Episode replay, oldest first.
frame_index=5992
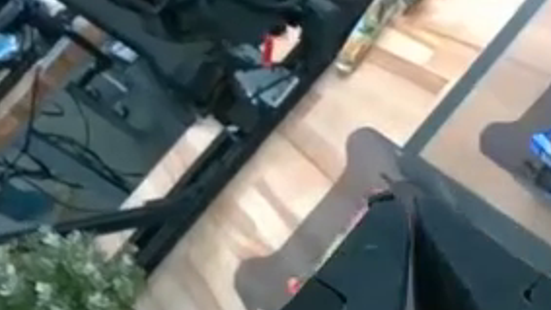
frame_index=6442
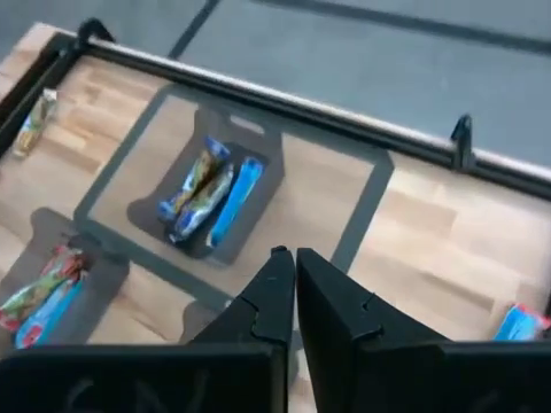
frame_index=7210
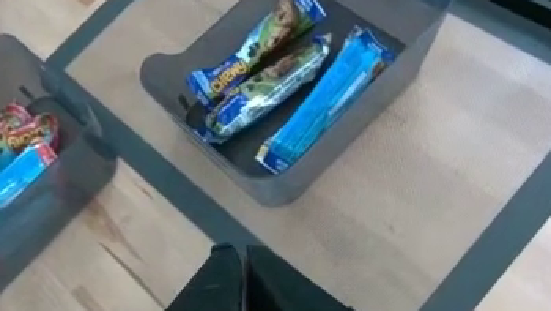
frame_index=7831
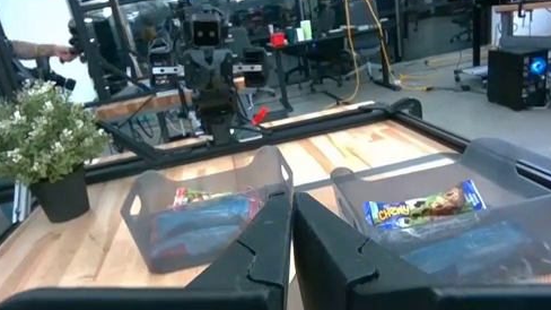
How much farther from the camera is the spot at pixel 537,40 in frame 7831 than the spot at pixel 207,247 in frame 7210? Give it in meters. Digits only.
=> 2.802
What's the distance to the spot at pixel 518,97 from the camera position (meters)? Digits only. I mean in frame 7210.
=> 0.417
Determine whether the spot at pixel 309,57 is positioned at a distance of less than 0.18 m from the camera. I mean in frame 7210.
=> no
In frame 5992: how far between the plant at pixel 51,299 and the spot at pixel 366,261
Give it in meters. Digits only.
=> 0.579
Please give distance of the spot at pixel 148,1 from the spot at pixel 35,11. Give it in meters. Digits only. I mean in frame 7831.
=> 2.374
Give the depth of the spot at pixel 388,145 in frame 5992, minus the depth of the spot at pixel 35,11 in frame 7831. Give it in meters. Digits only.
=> -1.687
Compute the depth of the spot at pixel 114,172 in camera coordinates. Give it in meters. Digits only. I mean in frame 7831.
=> 0.733
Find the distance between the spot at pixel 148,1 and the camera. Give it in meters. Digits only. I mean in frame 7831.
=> 4.442
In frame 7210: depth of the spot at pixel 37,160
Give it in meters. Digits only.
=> 0.388
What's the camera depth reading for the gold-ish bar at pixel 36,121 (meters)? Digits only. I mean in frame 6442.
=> 0.657
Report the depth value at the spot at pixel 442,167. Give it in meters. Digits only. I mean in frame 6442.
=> 0.498
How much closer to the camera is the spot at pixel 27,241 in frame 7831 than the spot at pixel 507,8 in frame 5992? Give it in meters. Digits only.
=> 0.128
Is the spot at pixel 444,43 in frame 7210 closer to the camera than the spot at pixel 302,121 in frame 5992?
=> yes
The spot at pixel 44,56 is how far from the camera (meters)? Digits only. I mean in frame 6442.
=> 0.720
